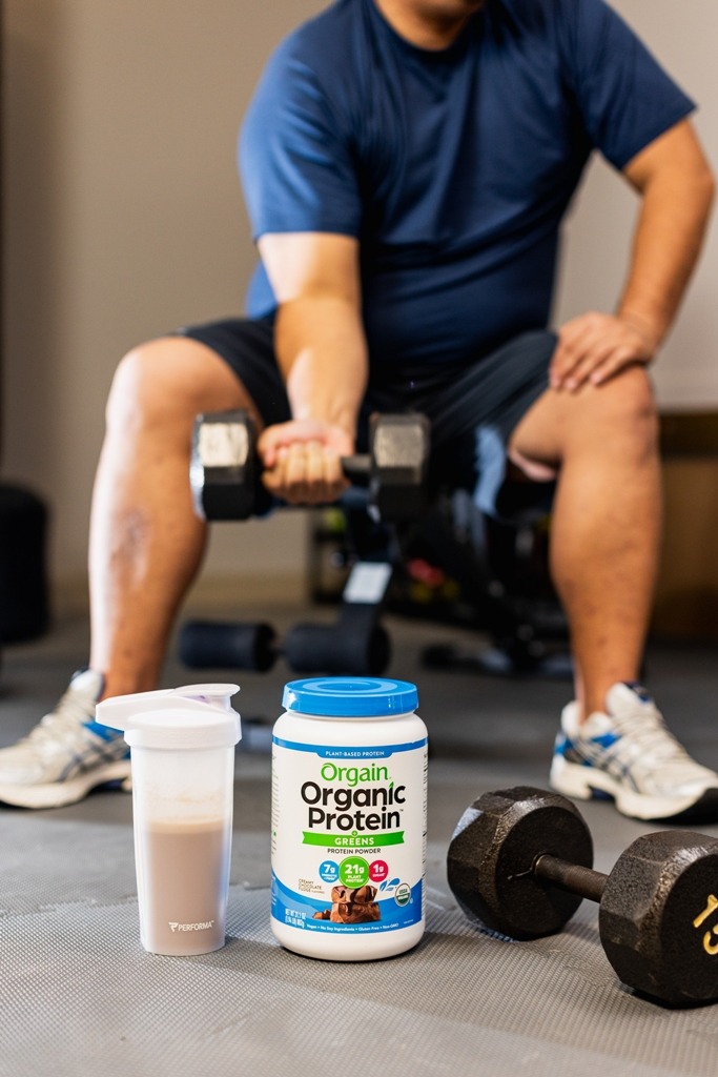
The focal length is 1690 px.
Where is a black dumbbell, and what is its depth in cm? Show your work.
Pixel: (241, 465)
Edge pixels: (189, 467), (427, 465)
Apparent span = √((427 − 189)² + (467 − 465)²) = 238 px
True span ≈ 26.2 cm
Distance = focal length × true span / apparent span = 1690 × 26.2 / 238 = 186.0 cm
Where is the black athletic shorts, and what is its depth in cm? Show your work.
Pixel: (433, 393)
Edge pixels: (181, 331), (552, 484)
Apparent span = √((552 − 181)² + (484 − 331)²) = 401 px
True span ≈ 52.7 cm
Distance = focal length × true span / apparent span = 1690 × 52.7 / 401 = 222.1 cm
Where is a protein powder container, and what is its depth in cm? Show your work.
Pixel: (349, 819)
Edge pixels: (347, 959), (351, 677)
Apparent span = √((351 − 347)² + (959 − 677)²) = 282 px
True span ≈ 24.0 cm
Distance = focal length × true span / apparent span = 1690 × 24.0 / 282 = 143.8 cm
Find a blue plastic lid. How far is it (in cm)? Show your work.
Pixel: (350, 697)
Edge pixels: (282, 696), (417, 697)
Apparent span = √((417 − 282)² + (697 − 696)²) = 135 px
True span ≈ 11.6 cm
Distance = focal length × true span / apparent span = 1690 × 11.6 / 135 = 145.2 cm
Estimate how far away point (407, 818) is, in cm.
144.2
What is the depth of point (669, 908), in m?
1.363
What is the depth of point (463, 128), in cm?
219.9
